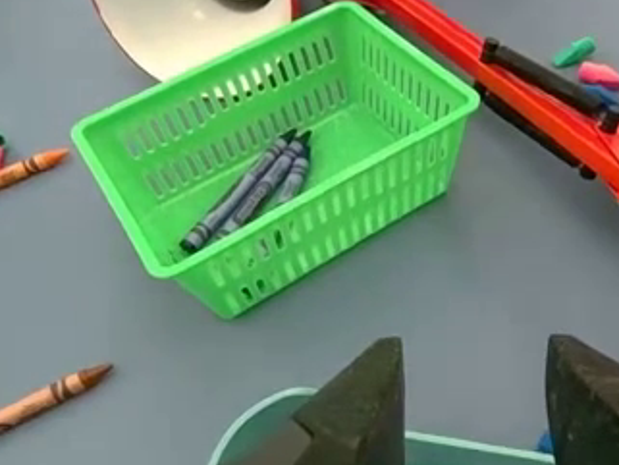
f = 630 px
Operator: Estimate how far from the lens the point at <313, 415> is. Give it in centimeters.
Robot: approximately 7.5 cm
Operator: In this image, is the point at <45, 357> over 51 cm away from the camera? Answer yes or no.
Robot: no
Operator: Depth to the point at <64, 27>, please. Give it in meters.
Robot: approximately 0.488 m
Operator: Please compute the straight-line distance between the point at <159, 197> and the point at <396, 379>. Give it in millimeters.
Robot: approximately 267 mm
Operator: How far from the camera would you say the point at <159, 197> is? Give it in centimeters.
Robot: approximately 33.6 cm
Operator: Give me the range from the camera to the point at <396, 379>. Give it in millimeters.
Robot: approximately 86 mm
